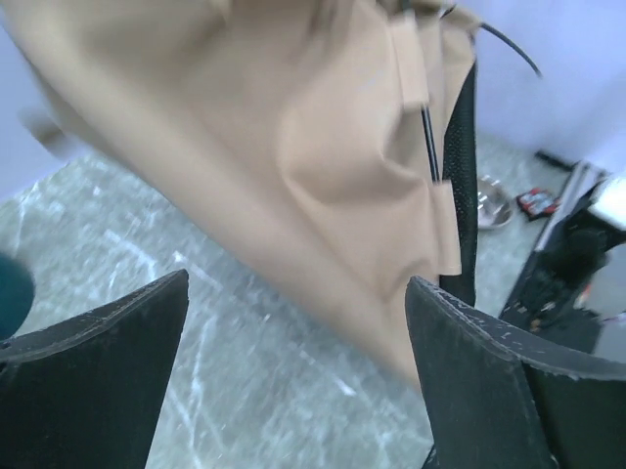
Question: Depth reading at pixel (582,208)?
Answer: Its depth is about 487 mm.

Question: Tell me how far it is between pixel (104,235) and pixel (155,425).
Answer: 530 mm or so.

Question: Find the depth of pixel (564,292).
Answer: The depth is 563 mm.

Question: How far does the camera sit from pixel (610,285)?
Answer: Estimated at 587 mm.

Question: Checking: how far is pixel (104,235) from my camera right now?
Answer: Depth: 572 mm.

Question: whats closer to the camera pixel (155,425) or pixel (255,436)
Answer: Pixel (155,425), it seems.

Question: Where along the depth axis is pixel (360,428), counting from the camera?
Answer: The depth is 449 mm.

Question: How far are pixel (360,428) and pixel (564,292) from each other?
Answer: 368 mm or so.

